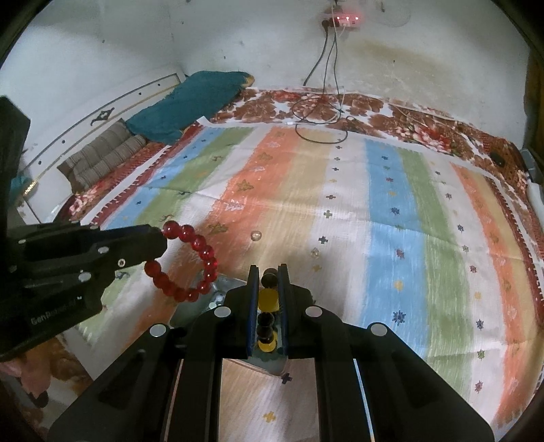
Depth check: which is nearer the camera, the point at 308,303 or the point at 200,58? the point at 308,303
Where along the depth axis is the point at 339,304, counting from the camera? 0.266 m
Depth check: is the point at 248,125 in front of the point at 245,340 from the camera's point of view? no
